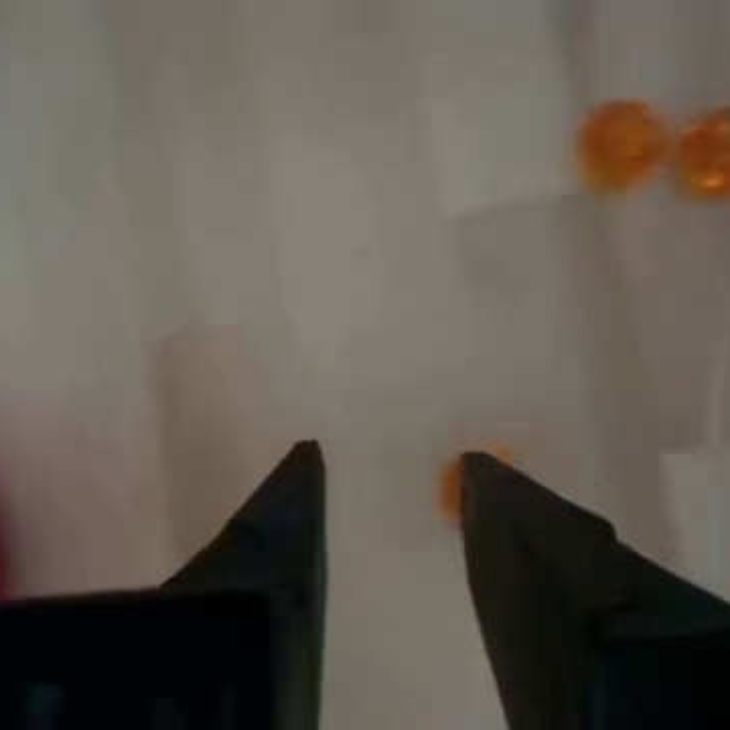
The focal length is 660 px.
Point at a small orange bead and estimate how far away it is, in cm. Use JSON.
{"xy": [724, 140], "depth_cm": 18.6}
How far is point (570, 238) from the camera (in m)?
0.192
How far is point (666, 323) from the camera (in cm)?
18.9
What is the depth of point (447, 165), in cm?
19.5
